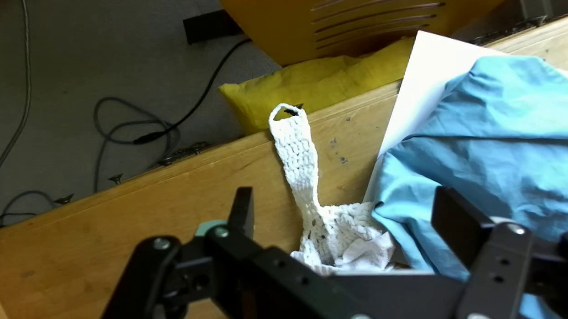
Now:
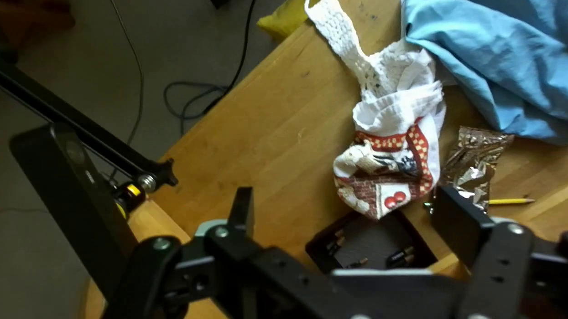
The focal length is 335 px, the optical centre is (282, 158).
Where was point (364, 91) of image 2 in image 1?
[306, 240]
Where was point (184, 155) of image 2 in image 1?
[52, 232]
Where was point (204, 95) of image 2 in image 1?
[142, 124]
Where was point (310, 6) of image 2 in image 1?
[275, 118]
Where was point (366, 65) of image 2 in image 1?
[316, 213]
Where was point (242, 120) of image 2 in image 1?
[147, 217]
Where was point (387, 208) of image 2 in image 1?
out of view
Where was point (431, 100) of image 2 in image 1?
hidden
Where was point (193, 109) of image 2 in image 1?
[124, 133]
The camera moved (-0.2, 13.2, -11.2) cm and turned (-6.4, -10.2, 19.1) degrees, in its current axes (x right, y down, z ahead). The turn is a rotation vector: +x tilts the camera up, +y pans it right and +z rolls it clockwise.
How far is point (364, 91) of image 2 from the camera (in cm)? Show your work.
In image 1: (306, 240)
Lens distortion: small
With the camera's turn undone = (306, 240) rotated by (6.4, 10.2, -19.1) degrees = (385, 182)
Shift in y = 182 - 91 = 91 px
Pixels from centre = 182 - 158 = 24 px
Depth = (focal length × move down - pixels from centre × move ahead) / shift = (335 × 13.2 - 24 × (-11.2)) / 91 = (4422 - (-268.8)) / 91 = 4690.8 / 91 = 51.5 cm
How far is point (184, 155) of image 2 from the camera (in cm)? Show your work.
In image 1: (52, 232)
Lens distortion: small
With the camera's turn undone = (52, 232) rotated by (6.4, 10.2, -19.1) degrees = (160, 243)
Shift in y = 243 - 155 = 88 px
Pixels from centre = 243 - 158 = 85 px
Depth = (focal length × move down - pixels from centre × move ahead) / shift = (335 × 13.2 - 85 × (-11.2)) / 88 = (4422 - (-952)) / 88 = 5374 / 88 = 61.1 cm
